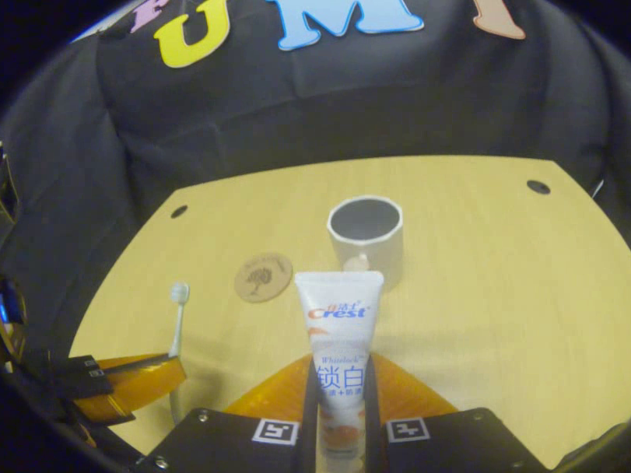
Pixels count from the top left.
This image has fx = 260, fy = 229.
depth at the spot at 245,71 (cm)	51.6
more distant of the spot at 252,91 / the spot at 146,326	spot at 252,91
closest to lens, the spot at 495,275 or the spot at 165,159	spot at 495,275
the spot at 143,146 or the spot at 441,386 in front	spot at 441,386
